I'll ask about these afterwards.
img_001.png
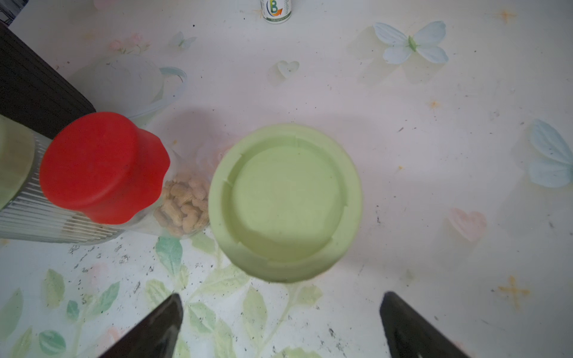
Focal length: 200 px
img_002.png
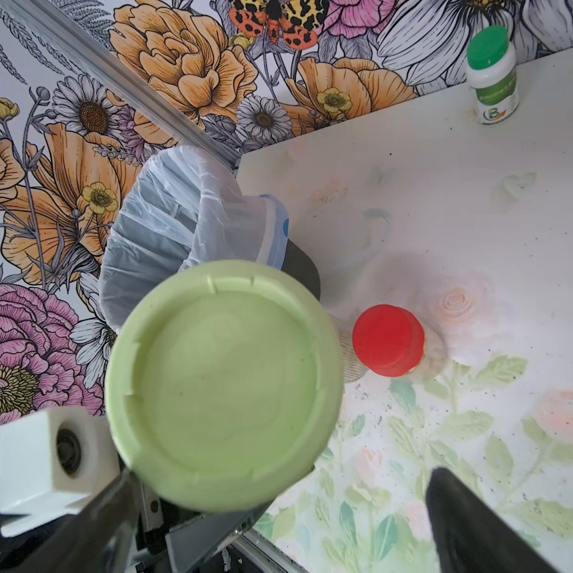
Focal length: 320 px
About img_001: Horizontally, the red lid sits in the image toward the left.
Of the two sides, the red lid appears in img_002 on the right.
